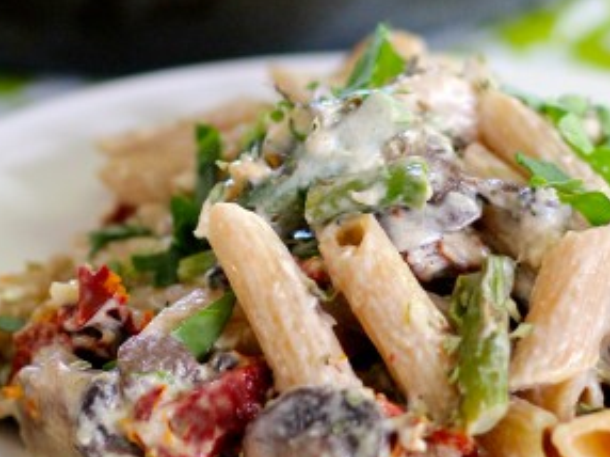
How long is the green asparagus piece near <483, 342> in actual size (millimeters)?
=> It comes to about 32 mm.
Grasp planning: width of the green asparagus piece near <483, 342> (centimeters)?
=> Maybe 0.9 cm.
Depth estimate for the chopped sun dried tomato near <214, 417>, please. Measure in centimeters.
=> About 53.2 cm from the camera.
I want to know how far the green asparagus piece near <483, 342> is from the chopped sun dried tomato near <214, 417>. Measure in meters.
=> Looks like 0.051 m.
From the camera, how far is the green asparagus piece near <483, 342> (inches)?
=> Estimated at 21.0 in.
